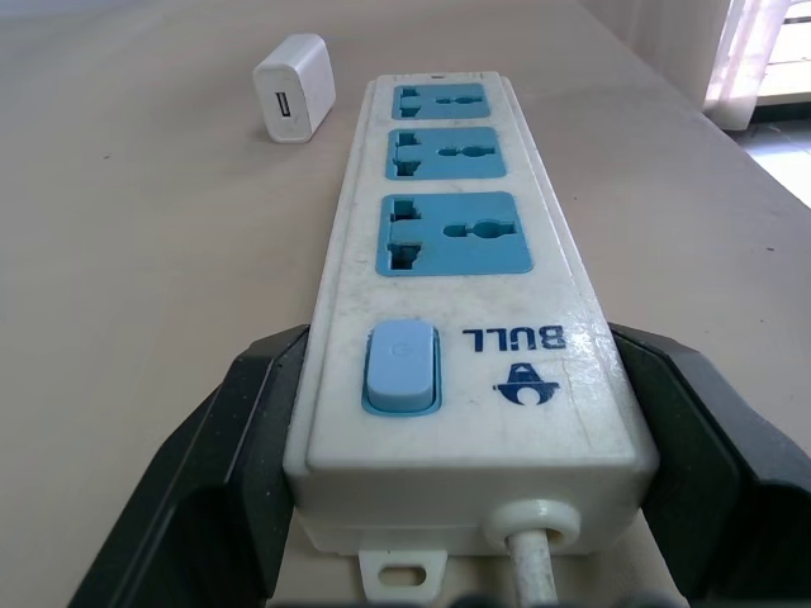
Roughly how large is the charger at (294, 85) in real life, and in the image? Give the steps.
Actual span ~ 4.8 cm
Edges: (284, 39), (307, 141)
Apparent span = sqrt((307 - 284)**2 + (141 - 39)**2) = 105 px
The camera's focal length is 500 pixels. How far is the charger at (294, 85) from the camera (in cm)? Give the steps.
Depth = focal length * actual span / apparent span = 500 * 4.8 / 105 = 22.9 cm
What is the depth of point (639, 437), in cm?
7.2
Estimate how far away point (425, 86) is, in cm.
18.7
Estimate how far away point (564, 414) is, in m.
0.08
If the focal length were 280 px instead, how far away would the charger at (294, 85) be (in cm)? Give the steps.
Depth = focal length * actual span / apparent span = 280 * 4.8 / 105 = 12.8 cm
